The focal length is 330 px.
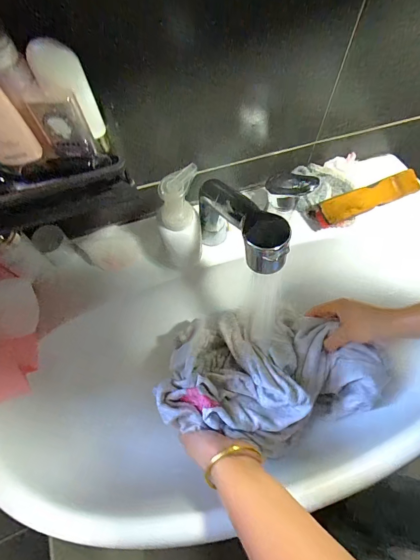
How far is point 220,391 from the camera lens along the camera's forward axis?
0.43m

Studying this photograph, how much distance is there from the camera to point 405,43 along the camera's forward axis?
41.7cm

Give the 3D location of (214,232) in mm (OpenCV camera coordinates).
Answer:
(7, -75, 512)

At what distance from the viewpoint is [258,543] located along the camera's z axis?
26.7cm

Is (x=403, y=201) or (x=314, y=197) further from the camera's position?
(x=403, y=201)

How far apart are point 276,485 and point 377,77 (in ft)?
1.78

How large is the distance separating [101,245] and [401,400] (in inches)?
19.52

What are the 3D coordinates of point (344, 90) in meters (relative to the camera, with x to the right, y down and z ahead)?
(0.200, -0.280, 0.482)

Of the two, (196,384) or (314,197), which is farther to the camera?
(314,197)

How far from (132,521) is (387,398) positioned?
1.256 ft

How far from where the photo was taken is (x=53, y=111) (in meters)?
0.29

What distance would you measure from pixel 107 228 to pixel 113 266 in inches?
2.50

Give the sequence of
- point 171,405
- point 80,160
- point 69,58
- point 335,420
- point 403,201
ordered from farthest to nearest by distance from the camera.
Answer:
point 403,201, point 335,420, point 171,405, point 80,160, point 69,58

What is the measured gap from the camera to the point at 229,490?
31.8cm

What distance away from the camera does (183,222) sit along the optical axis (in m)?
0.43

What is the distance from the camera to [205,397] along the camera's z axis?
0.41 metres

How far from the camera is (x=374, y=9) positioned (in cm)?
35.2

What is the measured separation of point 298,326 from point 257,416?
155 millimetres

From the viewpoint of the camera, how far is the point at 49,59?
27.6cm

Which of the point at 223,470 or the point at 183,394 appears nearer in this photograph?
the point at 223,470

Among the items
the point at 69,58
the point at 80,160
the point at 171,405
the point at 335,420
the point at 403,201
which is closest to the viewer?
the point at 69,58

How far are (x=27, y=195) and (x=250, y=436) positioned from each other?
0.37m

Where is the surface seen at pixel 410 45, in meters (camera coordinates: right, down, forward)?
(0.260, -0.304, 0.422)
